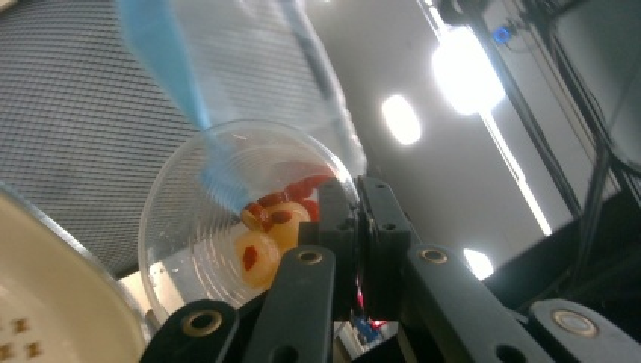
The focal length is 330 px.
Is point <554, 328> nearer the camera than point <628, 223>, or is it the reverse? point <554, 328>
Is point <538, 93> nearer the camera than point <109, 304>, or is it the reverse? point <109, 304>
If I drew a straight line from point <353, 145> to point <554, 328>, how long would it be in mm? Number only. 158
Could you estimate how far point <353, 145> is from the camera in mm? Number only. 202
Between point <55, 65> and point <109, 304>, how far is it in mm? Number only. 128
